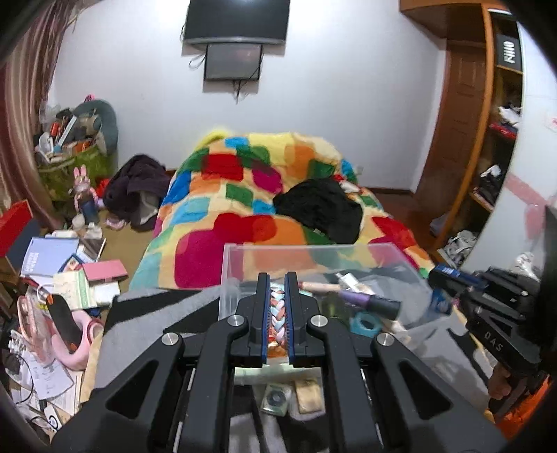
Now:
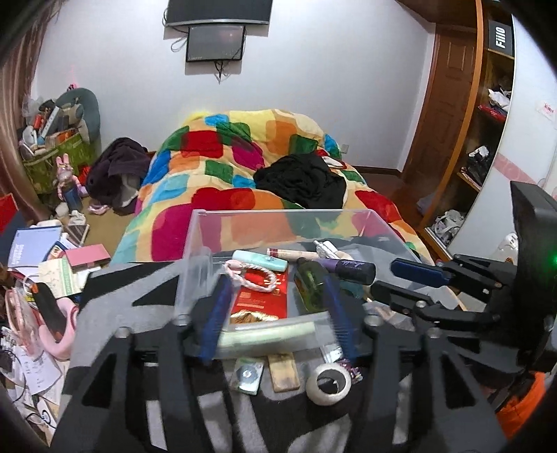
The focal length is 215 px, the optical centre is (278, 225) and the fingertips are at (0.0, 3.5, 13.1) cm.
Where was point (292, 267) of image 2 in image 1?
[316, 298]
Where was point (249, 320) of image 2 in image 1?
[279, 351]
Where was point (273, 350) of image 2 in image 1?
[300, 377]
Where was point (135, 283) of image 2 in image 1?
[164, 310]
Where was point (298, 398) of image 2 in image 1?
[321, 418]
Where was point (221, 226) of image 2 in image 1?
[243, 254]
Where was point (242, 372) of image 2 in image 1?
[272, 396]
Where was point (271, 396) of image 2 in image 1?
[296, 417]
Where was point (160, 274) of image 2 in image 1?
[189, 302]
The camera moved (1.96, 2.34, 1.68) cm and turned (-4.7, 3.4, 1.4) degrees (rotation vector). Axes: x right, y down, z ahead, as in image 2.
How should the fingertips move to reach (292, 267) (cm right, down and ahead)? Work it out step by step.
In image 1: (316, 298)
Lens distortion: too large to triangulate
Depth: about 28.9 cm
Right of the camera = (x - centre x) * depth / focal length = (292 - 278) * 28.9 / 215 = 1.9 cm
Down from the camera = (y - centre y) * depth / focal length = (267 - 225) * 28.9 / 215 = 5.6 cm
Offset = (right, down, depth) - fingertips = (1.9, 5.6, 28.9) - (0.0, 3.5, 13.1) = (1.9, 2.1, 15.8) cm
Between the fingers? no
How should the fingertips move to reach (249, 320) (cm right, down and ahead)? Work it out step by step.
In image 1: (279, 351)
Lens distortion: too large to triangulate
Depth: about 18.7 cm
Right of the camera: about -2.8 cm
Down from the camera: about 9.0 cm
Offset = (right, down, depth) - fingertips = (-2.8, 9.0, 18.7) - (0.0, 3.5, 13.1) = (-2.8, 5.5, 5.6) cm
Between the fingers? no
